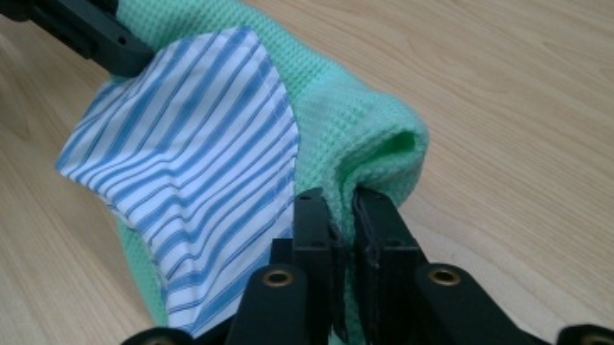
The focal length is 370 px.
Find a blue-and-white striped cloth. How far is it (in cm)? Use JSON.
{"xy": [181, 147], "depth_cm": 16.0}
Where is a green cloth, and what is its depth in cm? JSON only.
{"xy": [362, 132], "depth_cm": 9.5}
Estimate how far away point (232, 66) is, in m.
0.145
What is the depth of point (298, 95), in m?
0.143
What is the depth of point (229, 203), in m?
0.141
